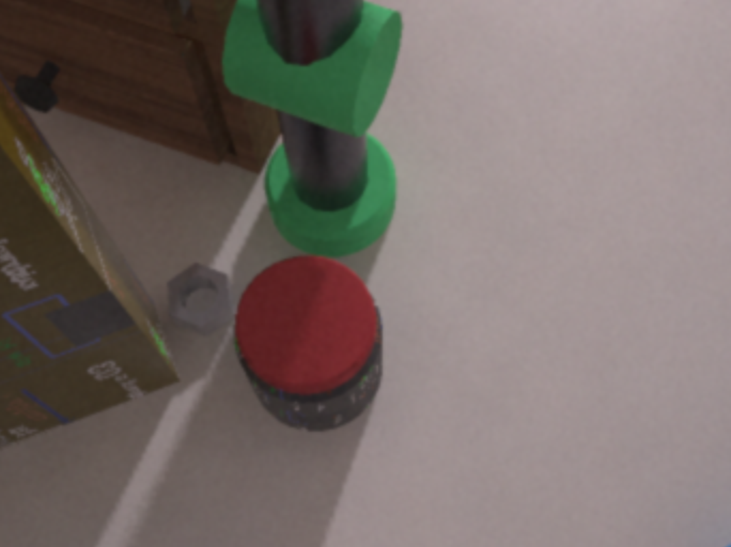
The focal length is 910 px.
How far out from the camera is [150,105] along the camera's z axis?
0.578 metres

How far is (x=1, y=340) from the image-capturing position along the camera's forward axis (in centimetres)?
43.7

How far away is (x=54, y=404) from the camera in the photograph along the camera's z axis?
1.750ft

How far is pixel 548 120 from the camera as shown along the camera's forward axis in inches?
25.51

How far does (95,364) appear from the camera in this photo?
0.504 metres

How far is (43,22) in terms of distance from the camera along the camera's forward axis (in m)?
0.535

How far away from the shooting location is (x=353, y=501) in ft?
1.798
